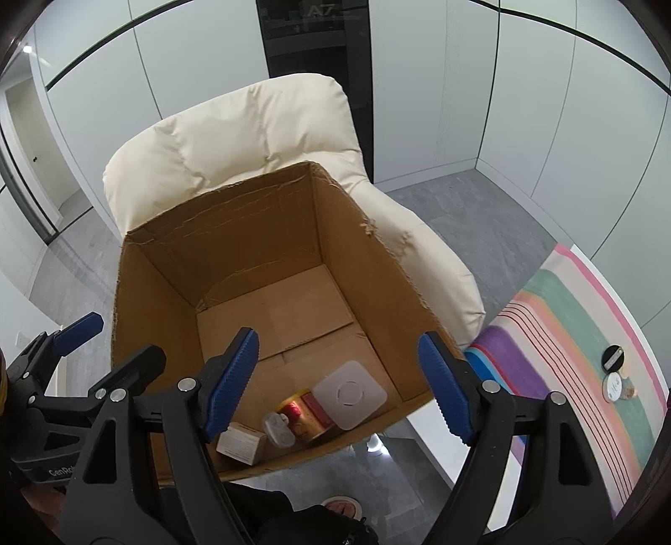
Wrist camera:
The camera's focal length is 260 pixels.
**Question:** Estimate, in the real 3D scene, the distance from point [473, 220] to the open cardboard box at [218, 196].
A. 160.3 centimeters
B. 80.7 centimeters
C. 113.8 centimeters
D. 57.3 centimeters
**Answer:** C. 113.8 centimeters

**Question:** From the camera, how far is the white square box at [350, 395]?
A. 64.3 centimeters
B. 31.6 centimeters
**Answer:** B. 31.6 centimeters

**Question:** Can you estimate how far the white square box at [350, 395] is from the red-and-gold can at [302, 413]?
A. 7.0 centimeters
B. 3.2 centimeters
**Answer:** A. 7.0 centimeters

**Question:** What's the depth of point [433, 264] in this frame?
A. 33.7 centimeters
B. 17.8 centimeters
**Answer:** A. 33.7 centimeters

